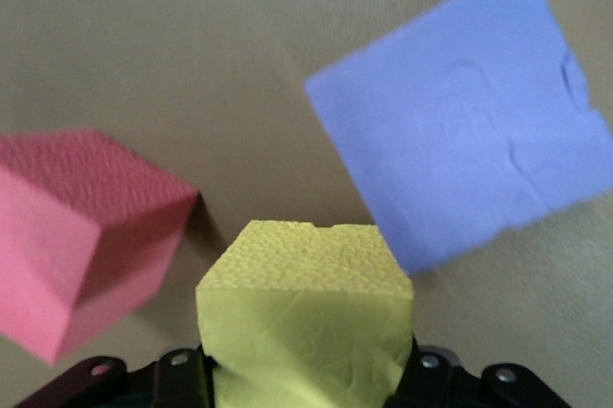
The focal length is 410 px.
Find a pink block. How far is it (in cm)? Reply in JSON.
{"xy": [92, 218], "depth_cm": 13.1}
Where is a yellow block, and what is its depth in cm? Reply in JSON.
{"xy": [305, 306], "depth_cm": 11.0}
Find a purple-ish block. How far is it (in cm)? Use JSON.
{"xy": [461, 123], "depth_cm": 10.3}
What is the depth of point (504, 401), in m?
0.10
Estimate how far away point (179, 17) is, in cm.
17.2
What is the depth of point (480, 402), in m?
0.11
